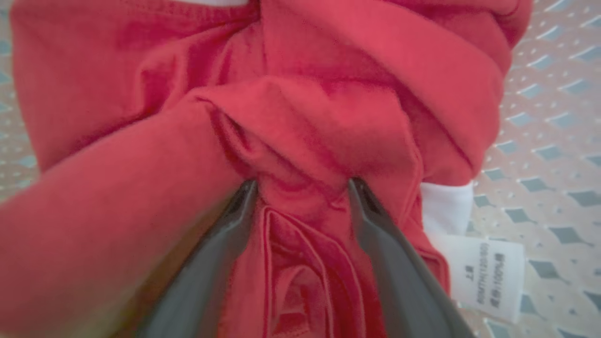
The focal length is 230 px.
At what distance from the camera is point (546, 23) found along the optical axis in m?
0.140
